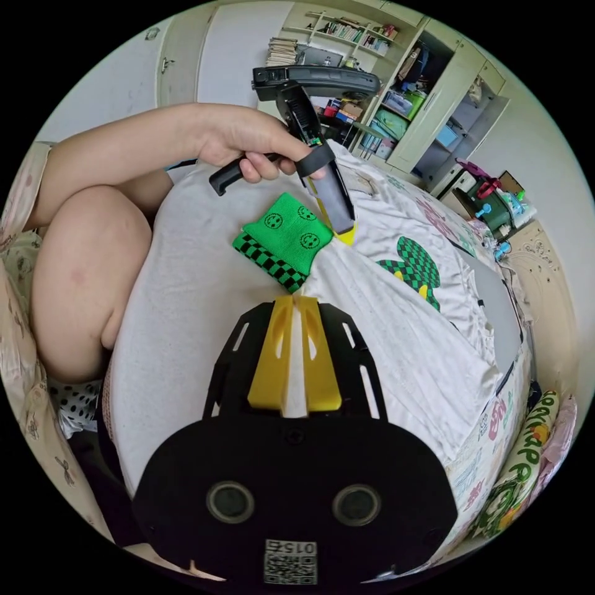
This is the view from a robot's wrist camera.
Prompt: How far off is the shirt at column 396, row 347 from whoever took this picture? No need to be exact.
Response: Roughly 269 mm from the viewpoint.

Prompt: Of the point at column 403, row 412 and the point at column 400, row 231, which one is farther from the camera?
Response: The point at column 400, row 231 is further.

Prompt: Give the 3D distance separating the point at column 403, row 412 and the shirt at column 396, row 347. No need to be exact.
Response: Just about 113 mm.

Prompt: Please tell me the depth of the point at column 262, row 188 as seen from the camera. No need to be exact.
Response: About 347 mm.

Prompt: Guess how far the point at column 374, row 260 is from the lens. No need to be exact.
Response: That's 359 mm.

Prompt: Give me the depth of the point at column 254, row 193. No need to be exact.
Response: Approximately 335 mm.

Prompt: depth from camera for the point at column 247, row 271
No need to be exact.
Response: Close to 262 mm.

